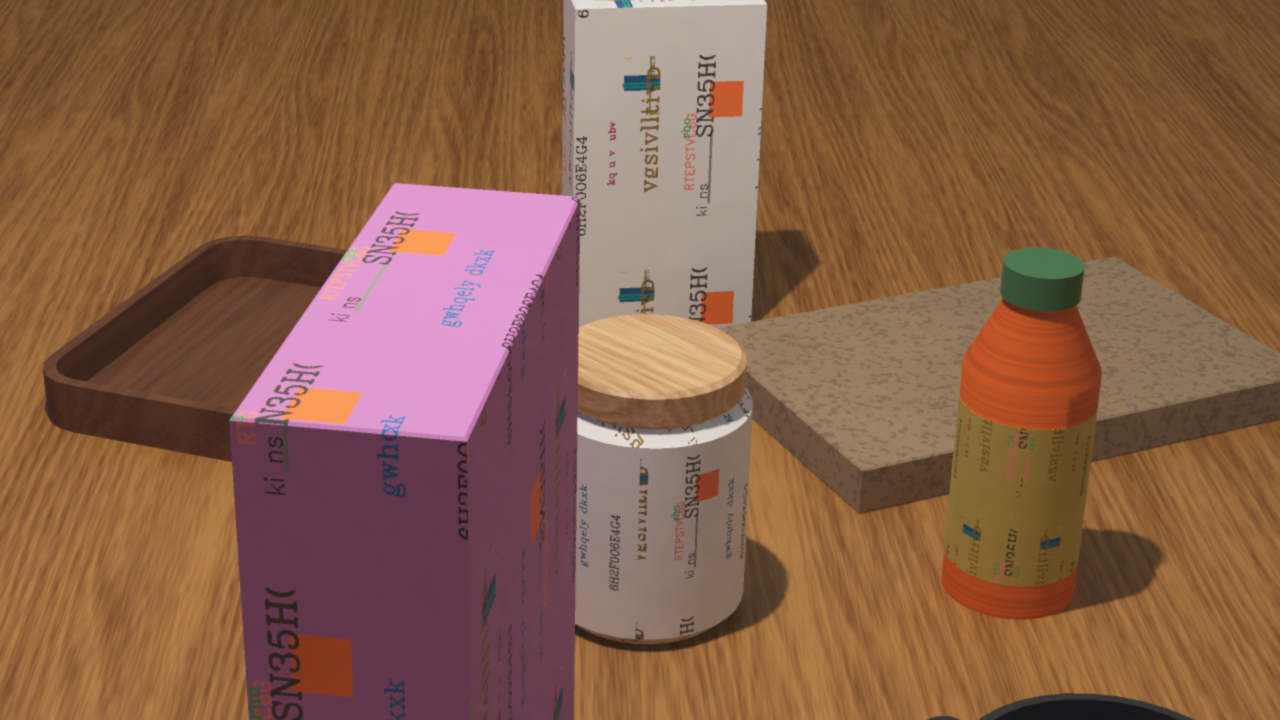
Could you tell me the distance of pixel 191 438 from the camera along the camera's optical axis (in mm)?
938

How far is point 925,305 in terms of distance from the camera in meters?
1.052

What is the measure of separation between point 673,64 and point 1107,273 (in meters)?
0.256

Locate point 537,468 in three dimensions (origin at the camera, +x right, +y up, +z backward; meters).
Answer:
(-0.029, -0.031, -0.617)

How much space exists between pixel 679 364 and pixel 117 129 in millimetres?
640

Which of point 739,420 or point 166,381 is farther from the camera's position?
point 166,381

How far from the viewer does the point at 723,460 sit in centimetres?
78.6

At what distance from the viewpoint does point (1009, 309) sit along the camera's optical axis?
801 millimetres

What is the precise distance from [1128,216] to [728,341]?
19.26 inches

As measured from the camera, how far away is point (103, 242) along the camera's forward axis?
1.155m

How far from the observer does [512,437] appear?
0.572 meters

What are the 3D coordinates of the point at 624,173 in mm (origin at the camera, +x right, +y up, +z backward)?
(-7, 89, -1026)

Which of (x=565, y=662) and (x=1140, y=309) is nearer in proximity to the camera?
(x=565, y=662)

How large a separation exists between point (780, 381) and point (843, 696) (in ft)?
0.715

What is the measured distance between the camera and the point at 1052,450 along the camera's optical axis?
80.4 cm

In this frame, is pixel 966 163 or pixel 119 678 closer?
pixel 119 678

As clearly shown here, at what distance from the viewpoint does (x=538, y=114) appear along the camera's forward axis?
135.9 centimetres

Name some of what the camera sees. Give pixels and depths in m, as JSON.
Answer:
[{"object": "box", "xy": [905, 369], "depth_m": 0.987}, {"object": "jar", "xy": [660, 477], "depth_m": 0.777}]
